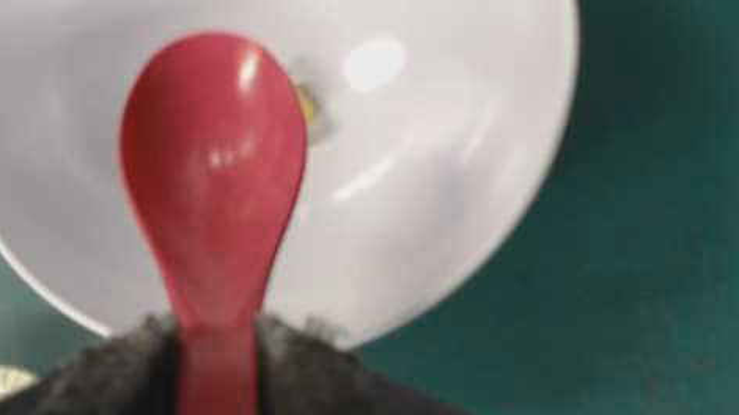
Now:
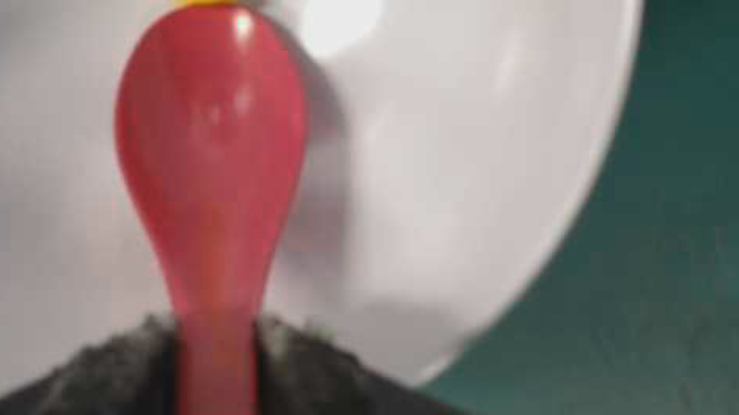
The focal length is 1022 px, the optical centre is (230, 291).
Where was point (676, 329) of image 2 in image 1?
[647, 353]
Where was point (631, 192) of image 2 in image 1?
[605, 234]
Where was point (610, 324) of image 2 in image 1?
[592, 347]
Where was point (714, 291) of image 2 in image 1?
[676, 321]
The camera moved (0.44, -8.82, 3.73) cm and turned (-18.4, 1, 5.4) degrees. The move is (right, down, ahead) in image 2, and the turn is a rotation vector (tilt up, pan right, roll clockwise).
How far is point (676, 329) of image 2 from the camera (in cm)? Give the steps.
Same point in image 1: (647, 353)
Lens distortion: small
Without the rotation = (647, 353) rotated by (18.4, -1, -5.4) degrees = (630, -21)
Parallax in y = -21 − 329 = -350 px
Pixels from centre = -21 − 291 = -312 px
Depth = (focal length × move down − pixels from centre × move ahead) ÷ parallax = (1022 × (-8.82) − (-312) × 3.73) ÷ (-350) = (-9014.04 − (-1163.76)) ÷ (-350) = -7850.28 ÷ (-350) = 22.4 cm
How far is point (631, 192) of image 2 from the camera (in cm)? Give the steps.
Same point in image 1: (605, 234)
Lens distortion: small
Without the rotation = (605, 234) rotated by (18.4, -1, -5.4) degrees = (590, -150)
Parallax in y = -150 − 192 = -342 px
Pixels from centre = -150 − 291 = -441 px
Depth = (focal length × move down − pixels from centre × move ahead) ÷ parallax = (1022 × (-8.82) − (-441) × 3.73) ÷ (-342) = (-9014.04 − (-1644.93)) ÷ (-342) = -7369.11 ÷ (-342) = 21.5 cm
